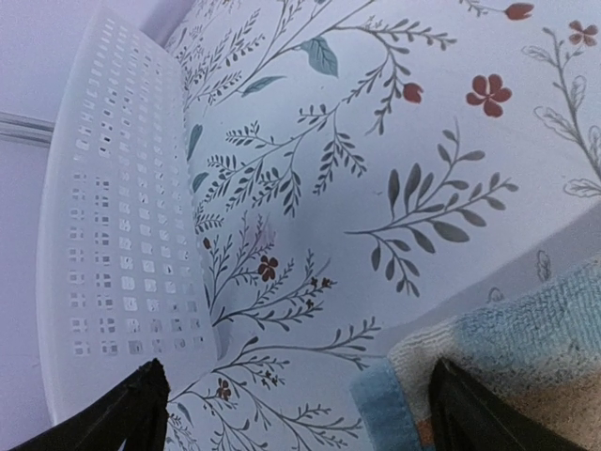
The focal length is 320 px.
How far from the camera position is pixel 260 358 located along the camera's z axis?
0.160m

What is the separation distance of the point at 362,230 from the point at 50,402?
0.139 metres

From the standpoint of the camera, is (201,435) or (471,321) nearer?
(471,321)

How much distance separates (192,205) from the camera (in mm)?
214

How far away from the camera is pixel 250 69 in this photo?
19.6cm

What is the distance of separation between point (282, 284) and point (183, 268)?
2.59 inches

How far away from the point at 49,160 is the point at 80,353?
0.285ft

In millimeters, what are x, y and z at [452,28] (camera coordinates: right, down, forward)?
(62, -77, 103)

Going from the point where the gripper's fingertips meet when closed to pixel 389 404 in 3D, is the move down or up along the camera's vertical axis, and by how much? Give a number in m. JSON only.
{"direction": "down", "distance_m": 0.018}

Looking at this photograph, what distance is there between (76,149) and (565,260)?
0.683ft

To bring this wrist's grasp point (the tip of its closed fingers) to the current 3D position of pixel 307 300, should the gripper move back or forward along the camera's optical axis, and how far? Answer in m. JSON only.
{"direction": "forward", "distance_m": 0.048}

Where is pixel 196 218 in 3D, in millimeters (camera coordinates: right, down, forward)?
(-72, -2, 220)

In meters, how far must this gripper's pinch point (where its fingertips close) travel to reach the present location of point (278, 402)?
0.069

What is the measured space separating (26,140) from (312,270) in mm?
524

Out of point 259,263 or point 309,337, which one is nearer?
point 309,337

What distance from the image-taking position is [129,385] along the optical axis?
7.3cm

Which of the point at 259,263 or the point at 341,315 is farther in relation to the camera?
the point at 259,263

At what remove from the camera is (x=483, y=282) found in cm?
9.1

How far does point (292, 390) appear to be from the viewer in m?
0.142

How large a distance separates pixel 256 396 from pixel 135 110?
0.640ft

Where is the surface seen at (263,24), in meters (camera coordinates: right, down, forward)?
(-0.024, -0.136, 0.194)

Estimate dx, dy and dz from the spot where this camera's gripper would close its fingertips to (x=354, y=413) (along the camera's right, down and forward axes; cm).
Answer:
(2.3, 2.9, 2.3)

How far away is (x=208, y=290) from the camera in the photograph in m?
0.199

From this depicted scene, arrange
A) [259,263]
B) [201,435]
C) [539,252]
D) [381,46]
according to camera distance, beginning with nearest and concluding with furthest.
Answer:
[539,252] < [381,46] < [259,263] < [201,435]

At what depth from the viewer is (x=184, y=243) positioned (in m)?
0.191

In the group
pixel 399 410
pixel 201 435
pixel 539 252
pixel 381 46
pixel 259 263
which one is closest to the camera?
pixel 539 252

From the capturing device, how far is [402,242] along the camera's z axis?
113mm
